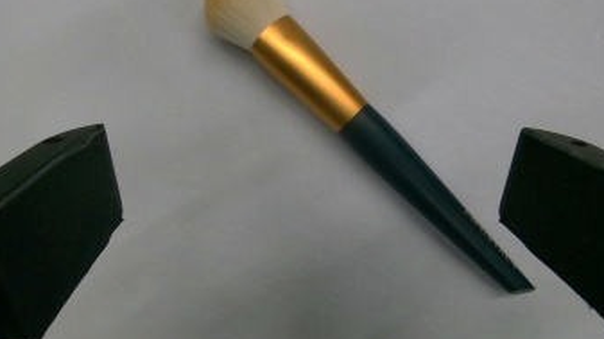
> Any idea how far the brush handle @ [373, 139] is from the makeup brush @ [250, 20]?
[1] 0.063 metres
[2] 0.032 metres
[1]
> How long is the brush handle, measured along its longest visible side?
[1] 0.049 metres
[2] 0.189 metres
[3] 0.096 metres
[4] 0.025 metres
[3]
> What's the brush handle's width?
0.013 metres.
